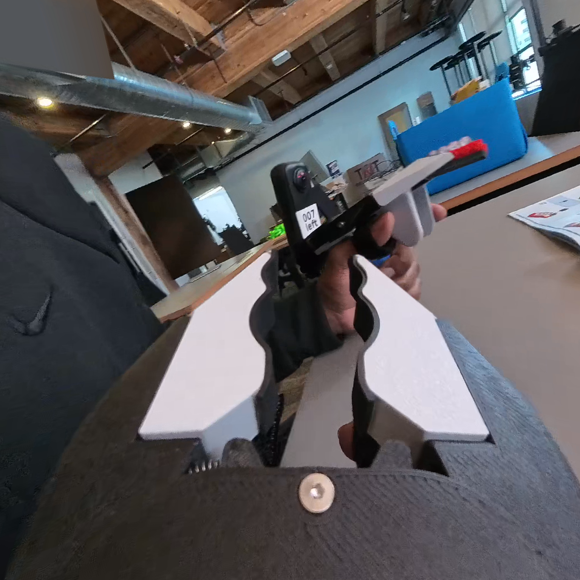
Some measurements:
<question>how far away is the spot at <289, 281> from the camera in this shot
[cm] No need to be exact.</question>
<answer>274 cm</answer>
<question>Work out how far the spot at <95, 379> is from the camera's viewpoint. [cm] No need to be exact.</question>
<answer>23 cm</answer>
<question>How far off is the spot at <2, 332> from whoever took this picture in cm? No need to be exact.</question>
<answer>20 cm</answer>
